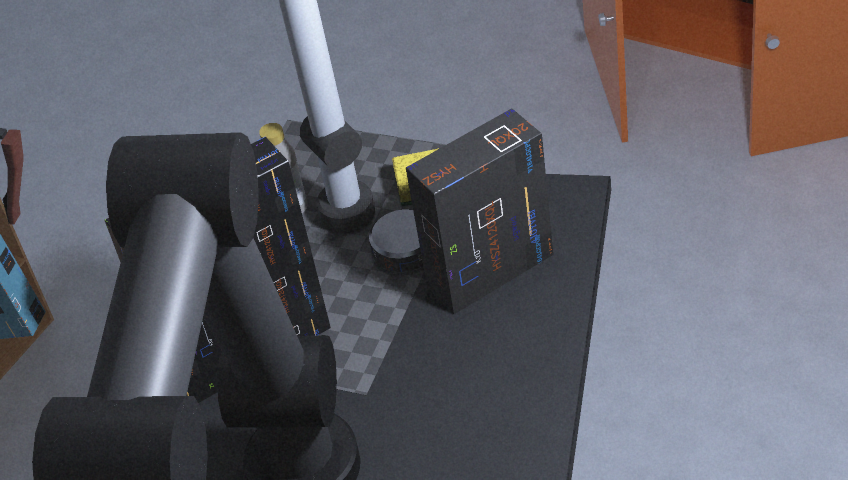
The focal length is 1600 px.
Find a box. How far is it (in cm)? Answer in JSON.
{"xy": [481, 209], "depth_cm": 187.6}
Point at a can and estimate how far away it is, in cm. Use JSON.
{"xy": [396, 242], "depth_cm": 200.9}
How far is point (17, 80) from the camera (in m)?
3.868
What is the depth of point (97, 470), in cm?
119.4
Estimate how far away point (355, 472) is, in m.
1.797
